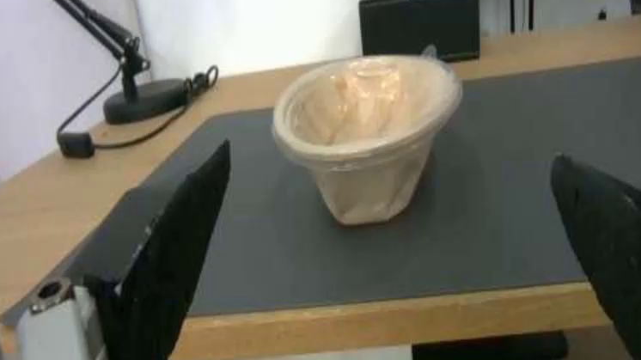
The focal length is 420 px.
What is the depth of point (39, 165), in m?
0.565
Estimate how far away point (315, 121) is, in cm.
38.5
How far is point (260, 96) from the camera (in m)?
0.696
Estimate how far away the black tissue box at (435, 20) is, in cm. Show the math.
True size ≈ 19.2 cm
Opposite edges: (360, 24), (479, 19)
Apparent size = sqrt((479 - 360)^2 + (24 - 19)^2) = 119 px
Depth = focal length * true size / apparent size = 420 * 19.2 / 119 = 67.8 cm
